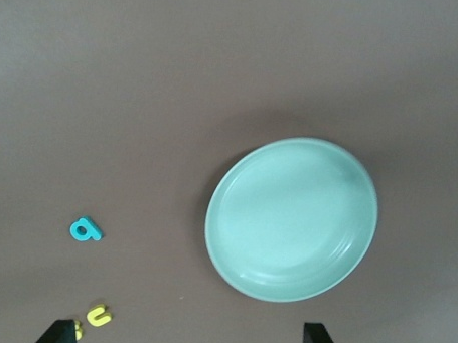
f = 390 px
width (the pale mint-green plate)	19.6 centimeters.
